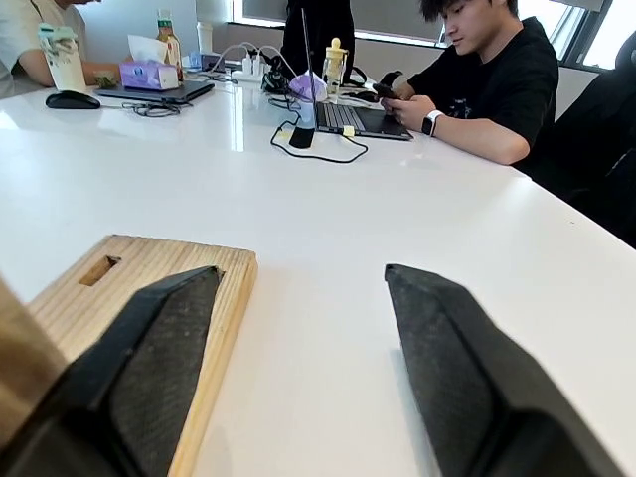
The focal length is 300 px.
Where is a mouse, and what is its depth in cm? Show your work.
Pixel: (65, 99)
Opposite edges: (46, 99), (96, 99)
Apparent size = 96 - 46 = 50 px
Physical size ≈ 9.7 cm
Distance = focal length * physical size / apparent size = 300 * 9.7 / 50 = 58.2 cm
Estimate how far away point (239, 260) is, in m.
0.219
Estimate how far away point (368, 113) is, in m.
0.826
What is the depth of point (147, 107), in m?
0.667
